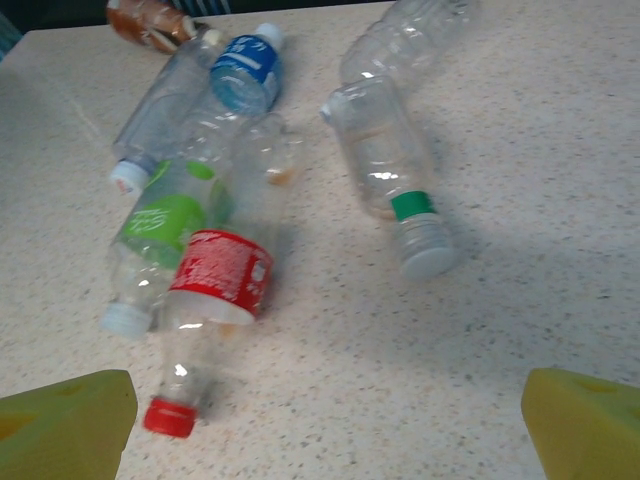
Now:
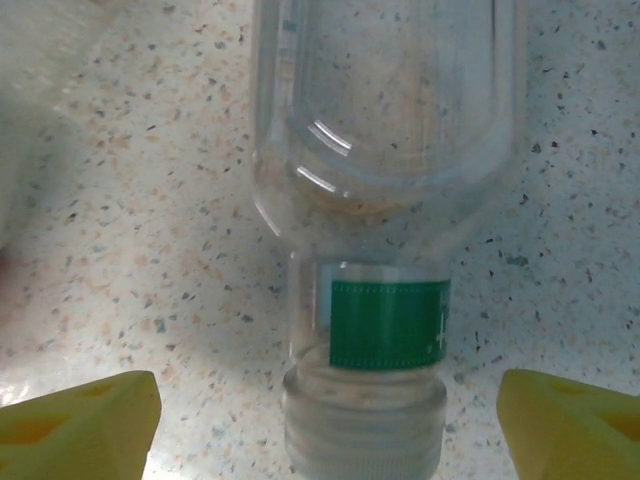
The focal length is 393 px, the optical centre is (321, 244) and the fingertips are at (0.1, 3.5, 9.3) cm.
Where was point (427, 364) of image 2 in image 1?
[430, 212]
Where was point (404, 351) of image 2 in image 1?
[419, 208]
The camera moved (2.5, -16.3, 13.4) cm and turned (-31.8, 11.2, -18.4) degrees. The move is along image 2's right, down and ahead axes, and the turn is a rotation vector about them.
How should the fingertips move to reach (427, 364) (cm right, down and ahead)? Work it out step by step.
Same point in image 1: (430, 212)
Lens distortion: small
Without the rotation = (430, 212) rotated by (31.8, -11.2, 18.4) degrees = (408, -1)
Parallax in y = -1 - 364 = -365 px
Pixels from centre = -1 - 244 = -245 px
Depth = (focal length * move down - pixels from centre * move ahead) / parallax = (393 * (-16.3) - (-245) * 13.4) / (-365) = (-6405.9 - (-3283)) / (-365) = -3122.9 / (-365) = 8.6 cm
Right of the camera = (x - centre x) * depth / focal length = (427 - 321) * 8.6 / 393 = 2.3 cm
Down from the camera = (y - centre y) * depth / focal length = (364 - 244) * 8.6 / 393 = 2.6 cm
From the fingertips = (right, down, depth) - fingertips = (2.3, 2.6, 8.6) - (0.1, 3.5, 9.3) = (2.2, -0.9, -0.7) cm
Would the fingertips close on that exact spot? maybe
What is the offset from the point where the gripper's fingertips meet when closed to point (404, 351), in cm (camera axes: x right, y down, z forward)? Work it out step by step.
Same point in image 1: (419, 208)
Lens distortion: small
Without the rotation = (419, 208) rotated by (31.8, -11.2, 18.4) degrees = (399, -12)
Parallax in y = -12 - 351 = -363 px
Pixels from centre = -12 - 244 = -256 px
Depth = (focal length * move down - pixels from centre * move ahead) / parallax = (393 * (-16.3) - (-256) * 13.4) / (-363) = (-6405.9 - (-3430.4)) / (-363) = -2975.5 / (-363) = 8.2 cm
Right of the camera = (x - centre x) * depth / focal length = (404 - 321) * 8.2 / 393 = 1.7 cm
Down from the camera = (y - centre y) * depth / focal length = (351 - 244) * 8.2 / 393 = 2.2 cm
From the fingertips = (right, down, depth) - fingertips = (1.7, 2.2, 8.2) - (0.1, 3.5, 9.3) = (1.6, -1.3, -1.1) cm
Would the fingertips close on that exact spot? maybe
